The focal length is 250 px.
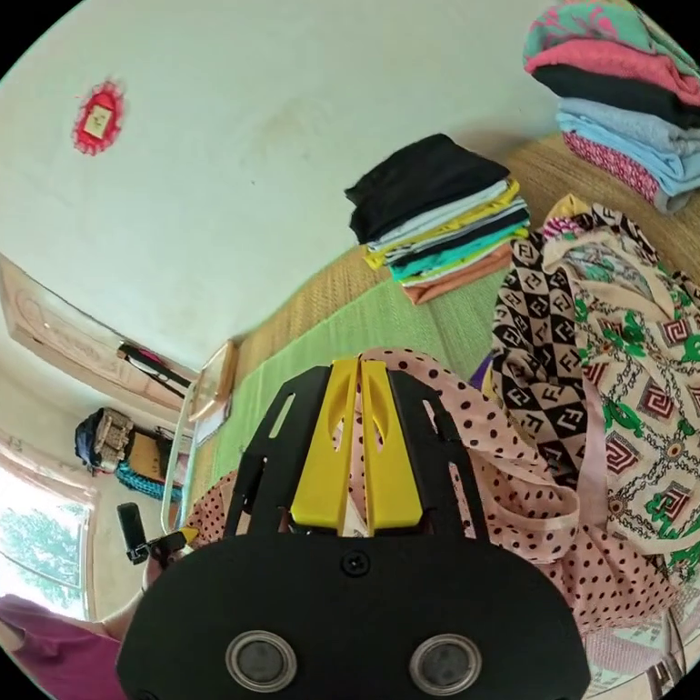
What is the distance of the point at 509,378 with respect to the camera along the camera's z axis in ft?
0.993

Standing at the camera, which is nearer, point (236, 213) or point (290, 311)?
point (236, 213)

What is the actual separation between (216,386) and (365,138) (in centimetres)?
116.8

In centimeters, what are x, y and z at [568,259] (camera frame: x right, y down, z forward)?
(34.6, -15.0, 30.1)

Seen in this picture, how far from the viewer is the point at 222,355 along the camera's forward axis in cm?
126.5

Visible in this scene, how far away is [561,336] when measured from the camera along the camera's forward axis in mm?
303

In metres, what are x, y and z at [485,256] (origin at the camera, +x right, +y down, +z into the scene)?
(0.298, -0.209, 0.497)

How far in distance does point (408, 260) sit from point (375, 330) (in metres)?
0.215

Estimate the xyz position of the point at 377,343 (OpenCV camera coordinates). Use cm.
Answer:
(7.0, -1.8, 64.2)

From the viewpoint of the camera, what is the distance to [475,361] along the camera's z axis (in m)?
0.447

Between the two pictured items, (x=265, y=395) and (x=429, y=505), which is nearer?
(x=429, y=505)

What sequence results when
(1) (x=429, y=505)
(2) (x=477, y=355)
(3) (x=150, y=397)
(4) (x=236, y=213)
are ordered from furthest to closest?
(3) (x=150, y=397), (4) (x=236, y=213), (2) (x=477, y=355), (1) (x=429, y=505)

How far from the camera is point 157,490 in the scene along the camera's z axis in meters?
1.961

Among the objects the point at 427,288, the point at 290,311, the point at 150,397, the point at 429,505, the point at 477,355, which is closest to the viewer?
the point at 429,505

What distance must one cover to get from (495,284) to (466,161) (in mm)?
279

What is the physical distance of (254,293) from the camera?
1102 millimetres

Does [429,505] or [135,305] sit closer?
[429,505]

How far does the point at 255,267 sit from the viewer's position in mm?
1011

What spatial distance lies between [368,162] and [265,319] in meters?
0.835

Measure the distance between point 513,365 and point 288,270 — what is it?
93.8cm

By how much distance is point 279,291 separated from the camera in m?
1.107

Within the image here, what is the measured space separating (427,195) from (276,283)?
2.600 feet

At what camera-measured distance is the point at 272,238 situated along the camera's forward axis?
3.025 feet
